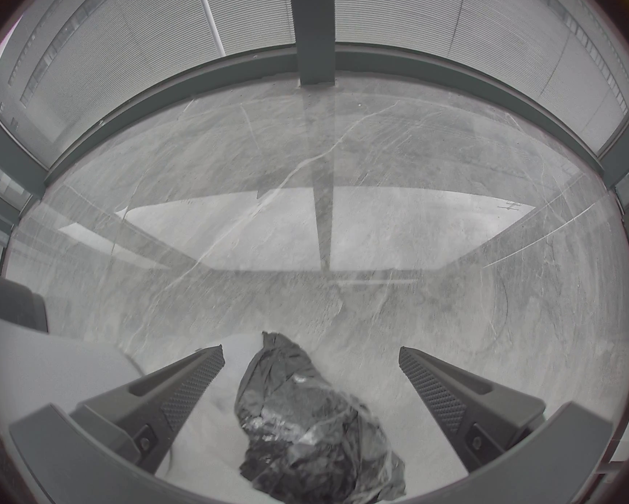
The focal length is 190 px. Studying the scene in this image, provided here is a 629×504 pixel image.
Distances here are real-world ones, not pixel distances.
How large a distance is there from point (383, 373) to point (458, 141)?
1.056 feet

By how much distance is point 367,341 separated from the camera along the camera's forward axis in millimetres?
141

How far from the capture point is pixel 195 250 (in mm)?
168

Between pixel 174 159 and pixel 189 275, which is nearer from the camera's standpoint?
pixel 189 275

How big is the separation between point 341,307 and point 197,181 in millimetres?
222

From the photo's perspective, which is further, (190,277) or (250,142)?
(250,142)

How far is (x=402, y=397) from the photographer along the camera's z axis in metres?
0.121

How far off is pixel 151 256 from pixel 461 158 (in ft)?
1.366

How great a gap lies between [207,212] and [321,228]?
0.408 feet

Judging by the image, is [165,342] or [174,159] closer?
[165,342]

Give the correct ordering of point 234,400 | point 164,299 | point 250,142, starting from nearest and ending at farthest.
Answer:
point 234,400 < point 164,299 < point 250,142

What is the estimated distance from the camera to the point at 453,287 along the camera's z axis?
151 millimetres

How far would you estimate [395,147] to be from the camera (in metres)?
0.209

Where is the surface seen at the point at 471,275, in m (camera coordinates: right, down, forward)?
(0.156, 0.022, 0.152)

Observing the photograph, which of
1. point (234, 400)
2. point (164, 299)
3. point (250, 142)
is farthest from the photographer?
point (250, 142)

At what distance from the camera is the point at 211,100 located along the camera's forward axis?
0.957ft

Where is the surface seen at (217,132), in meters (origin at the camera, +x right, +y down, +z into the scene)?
(-0.146, -0.184, 0.238)

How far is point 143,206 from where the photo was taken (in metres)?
0.200

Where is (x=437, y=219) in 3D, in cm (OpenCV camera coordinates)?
(12.9, -3.5, 17.5)

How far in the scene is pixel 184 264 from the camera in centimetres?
16.4

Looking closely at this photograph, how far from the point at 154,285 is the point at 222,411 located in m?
0.142

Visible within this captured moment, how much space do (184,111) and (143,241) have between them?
0.318 meters

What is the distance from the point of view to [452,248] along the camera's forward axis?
0.538 feet
